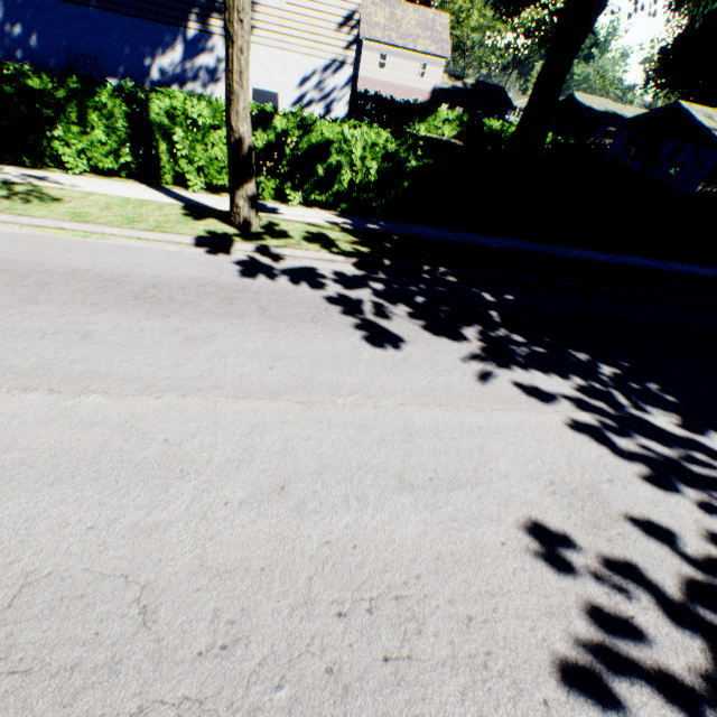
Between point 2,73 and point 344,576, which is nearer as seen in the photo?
point 344,576

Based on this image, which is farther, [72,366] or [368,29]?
[368,29]

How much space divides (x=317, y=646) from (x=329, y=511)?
103cm

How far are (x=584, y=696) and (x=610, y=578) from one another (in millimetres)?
1095

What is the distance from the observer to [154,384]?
4266 millimetres

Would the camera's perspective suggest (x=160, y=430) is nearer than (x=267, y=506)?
No

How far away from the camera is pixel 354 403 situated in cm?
459

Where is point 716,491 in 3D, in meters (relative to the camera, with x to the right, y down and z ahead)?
(4.45, 1.65, 4.46)

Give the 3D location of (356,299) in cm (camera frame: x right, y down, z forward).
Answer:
(-3, -111, 678)

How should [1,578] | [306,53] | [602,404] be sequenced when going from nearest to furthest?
[1,578]
[602,404]
[306,53]

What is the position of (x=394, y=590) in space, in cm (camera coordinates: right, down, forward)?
(30, 193, 297)

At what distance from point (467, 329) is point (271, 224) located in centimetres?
543

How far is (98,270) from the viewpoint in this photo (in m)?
6.04

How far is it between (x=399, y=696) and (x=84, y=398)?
4.08 meters

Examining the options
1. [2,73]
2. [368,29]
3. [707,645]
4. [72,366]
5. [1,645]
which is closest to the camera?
[1,645]

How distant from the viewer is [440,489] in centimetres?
382

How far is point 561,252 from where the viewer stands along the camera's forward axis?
11.2 meters

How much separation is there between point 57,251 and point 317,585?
706cm

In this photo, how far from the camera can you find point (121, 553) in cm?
284

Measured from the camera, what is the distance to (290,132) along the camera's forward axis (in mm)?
9195

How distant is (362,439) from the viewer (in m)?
4.15

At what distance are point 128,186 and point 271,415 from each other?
8.62 metres

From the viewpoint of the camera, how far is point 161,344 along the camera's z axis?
4.85 metres
